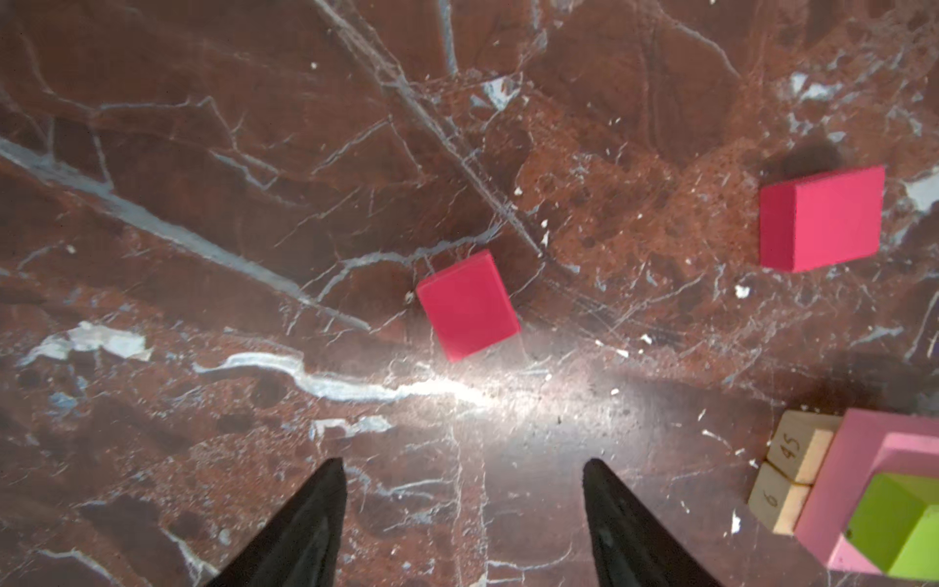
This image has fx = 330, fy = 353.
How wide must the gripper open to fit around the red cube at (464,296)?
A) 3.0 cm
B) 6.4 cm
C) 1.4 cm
A
